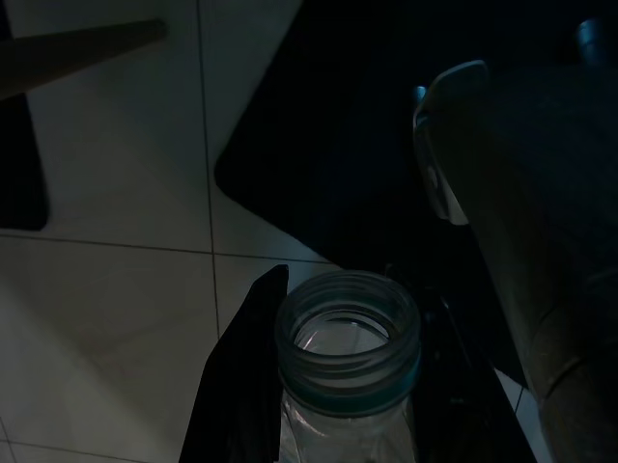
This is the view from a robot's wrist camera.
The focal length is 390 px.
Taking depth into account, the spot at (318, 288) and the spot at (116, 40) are 45.2 cm apart.
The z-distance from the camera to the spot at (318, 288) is 8.8 cm.
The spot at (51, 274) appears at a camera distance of 80.0 cm.
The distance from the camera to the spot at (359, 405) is 6.9 cm.
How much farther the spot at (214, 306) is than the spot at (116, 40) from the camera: 34.2 cm.
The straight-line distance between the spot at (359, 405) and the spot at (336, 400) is 0.4 cm.
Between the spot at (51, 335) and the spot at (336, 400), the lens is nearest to the spot at (336, 400).
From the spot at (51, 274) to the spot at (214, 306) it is 35.1 cm.
